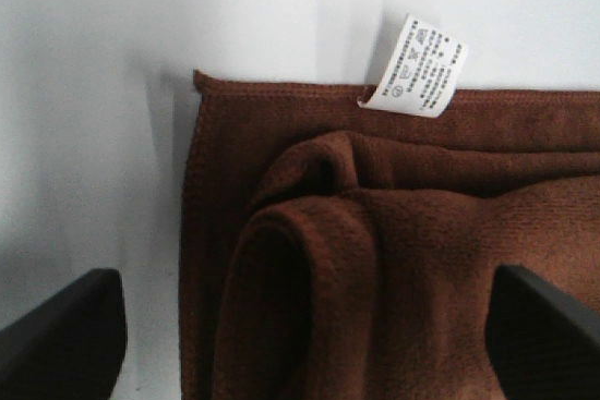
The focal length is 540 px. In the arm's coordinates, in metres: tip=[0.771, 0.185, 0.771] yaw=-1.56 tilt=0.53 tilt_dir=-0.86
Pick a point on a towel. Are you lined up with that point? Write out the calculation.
Towel: pixel (419, 275)
Spot straight below the gripper: (306, 306)
Error right in the picture ≈ 0.025 m
Error up in the picture ≈ 0.007 m
Picture right, in the arm's axes = (cos(yaw), sin(yaw)) = (cos(-1.56), sin(-1.56)) = (0.011, -1.000)
Picture up, in the arm's axes = (-sin(yaw), cos(yaw)) = (1.000, 0.011)
Move = error right × picture right + error up × picture up = 0.025 × (0.011, -1.000) + 0.007 × (1.000, 0.011) = (0.007, -0.025) m
Goal = tip + move = (0.771, 0.185) + (0.007, -0.025) = (0.778, 0.160) m
Distance to move = √(0.007² + (-0.025)²) = 0.026 m
Lined up (within 0.02 m)? 0.026 ≥ 0.02, so no
